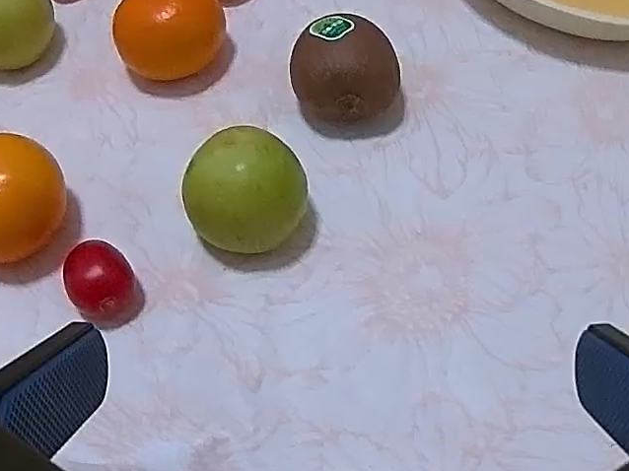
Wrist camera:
In this image, is the green apple located at (x=245, y=187) narrower than 100 millimeters? True or false?
=> True
Compute the depth of the green apple located at (x=245, y=187) in camera coordinates. Report lengths in mm. A rough figure will do. Number only.
=> 294
